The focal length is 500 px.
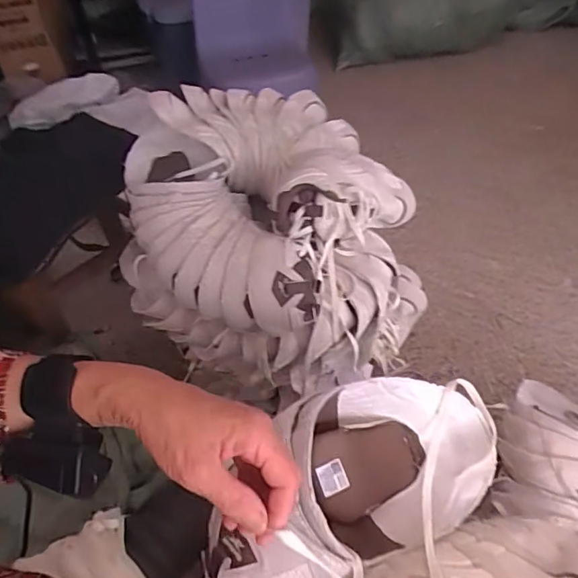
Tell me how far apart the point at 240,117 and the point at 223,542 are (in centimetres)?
58.2

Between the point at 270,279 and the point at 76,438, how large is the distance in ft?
1.031

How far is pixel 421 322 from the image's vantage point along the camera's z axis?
3.690 feet

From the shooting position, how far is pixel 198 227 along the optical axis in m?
0.649

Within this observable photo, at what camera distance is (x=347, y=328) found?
695 millimetres

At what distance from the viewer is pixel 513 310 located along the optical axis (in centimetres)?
114.6

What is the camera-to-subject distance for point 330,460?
0.444 meters

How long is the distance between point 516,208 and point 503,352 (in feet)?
1.611

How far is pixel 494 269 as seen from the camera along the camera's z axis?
4.025 ft

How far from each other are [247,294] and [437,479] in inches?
11.45

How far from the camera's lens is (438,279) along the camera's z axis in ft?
3.916

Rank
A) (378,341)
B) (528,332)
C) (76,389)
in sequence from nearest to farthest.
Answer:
(76,389) < (378,341) < (528,332)

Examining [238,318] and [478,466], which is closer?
[478,466]

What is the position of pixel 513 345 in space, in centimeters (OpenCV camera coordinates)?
(48.6, 12.3, 107.8)

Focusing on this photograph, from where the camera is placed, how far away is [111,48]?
73.29 inches

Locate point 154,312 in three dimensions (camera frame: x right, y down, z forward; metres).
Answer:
(-0.202, 0.035, 0.752)

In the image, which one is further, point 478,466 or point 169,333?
point 169,333

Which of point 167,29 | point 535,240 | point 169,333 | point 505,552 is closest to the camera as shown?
point 505,552

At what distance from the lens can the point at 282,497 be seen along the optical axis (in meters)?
0.318

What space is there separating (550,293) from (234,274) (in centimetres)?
88.8

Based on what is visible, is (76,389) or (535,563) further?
(535,563)

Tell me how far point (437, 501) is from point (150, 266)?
503mm

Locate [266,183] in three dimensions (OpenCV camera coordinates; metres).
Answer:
(-0.032, -0.151, 0.718)
